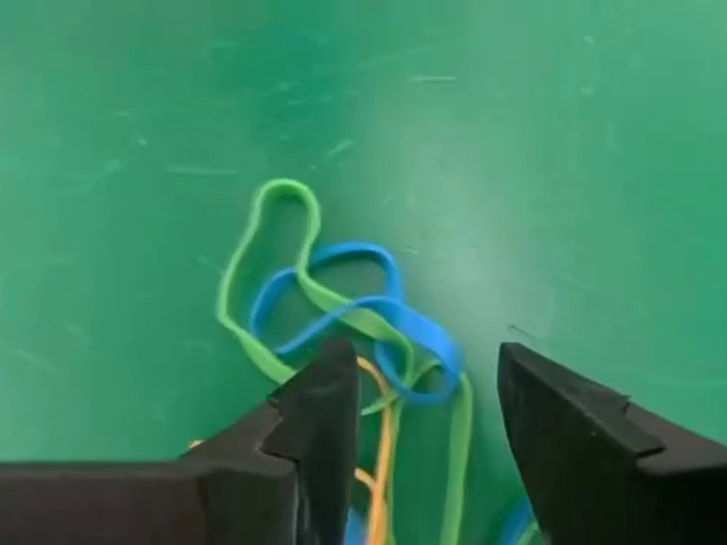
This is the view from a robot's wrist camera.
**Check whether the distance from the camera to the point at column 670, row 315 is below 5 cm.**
No.

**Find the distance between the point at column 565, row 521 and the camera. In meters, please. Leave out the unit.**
0.074

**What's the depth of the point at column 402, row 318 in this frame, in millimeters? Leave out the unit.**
134

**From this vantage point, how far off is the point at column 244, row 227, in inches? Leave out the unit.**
5.6

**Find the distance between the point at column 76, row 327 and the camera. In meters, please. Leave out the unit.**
0.139

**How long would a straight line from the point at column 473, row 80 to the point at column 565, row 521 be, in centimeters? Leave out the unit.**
12.4

